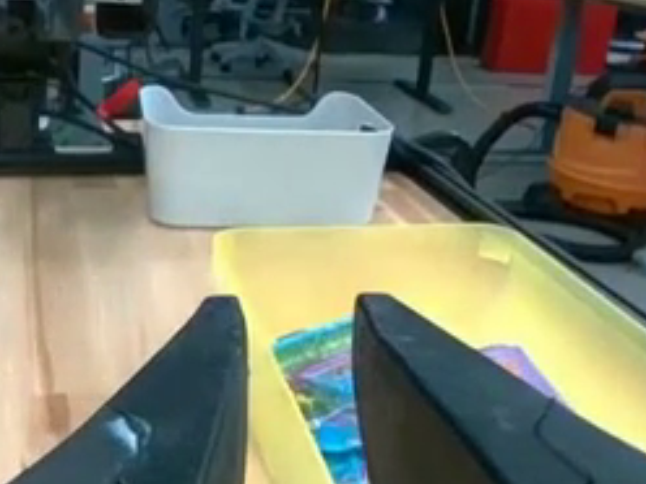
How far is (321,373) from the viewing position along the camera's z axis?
416 mm

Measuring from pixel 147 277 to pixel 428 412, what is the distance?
49.2cm

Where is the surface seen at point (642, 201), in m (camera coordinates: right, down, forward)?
(1.112, -0.146, 3.104)

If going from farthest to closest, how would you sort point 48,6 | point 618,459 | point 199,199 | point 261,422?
point 199,199 > point 48,6 > point 261,422 > point 618,459

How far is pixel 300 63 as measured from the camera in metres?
4.551

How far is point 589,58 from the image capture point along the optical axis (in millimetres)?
4554

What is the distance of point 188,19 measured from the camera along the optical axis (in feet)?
13.079

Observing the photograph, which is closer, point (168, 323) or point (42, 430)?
point (42, 430)

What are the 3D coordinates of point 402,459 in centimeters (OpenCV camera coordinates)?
(0.8, 2.3, 9.2)

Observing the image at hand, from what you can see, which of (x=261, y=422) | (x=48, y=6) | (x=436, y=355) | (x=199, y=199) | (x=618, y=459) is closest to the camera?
(x=618, y=459)

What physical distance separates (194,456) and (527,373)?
1.398 feet

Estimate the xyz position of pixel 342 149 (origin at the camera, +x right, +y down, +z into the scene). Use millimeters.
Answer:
(13, -70, 639)

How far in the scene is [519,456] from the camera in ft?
0.231

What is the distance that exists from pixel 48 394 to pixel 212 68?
401.3 centimetres

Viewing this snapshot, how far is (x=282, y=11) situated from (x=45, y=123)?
3.786 metres

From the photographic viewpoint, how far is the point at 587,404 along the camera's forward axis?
45.5 cm

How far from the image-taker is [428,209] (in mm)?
734

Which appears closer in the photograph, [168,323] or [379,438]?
[379,438]

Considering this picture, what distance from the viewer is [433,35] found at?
16.029 feet

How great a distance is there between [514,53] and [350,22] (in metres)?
1.074

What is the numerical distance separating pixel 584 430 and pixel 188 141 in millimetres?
555

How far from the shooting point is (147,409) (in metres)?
0.074

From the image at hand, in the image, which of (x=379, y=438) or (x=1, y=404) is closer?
(x=379, y=438)
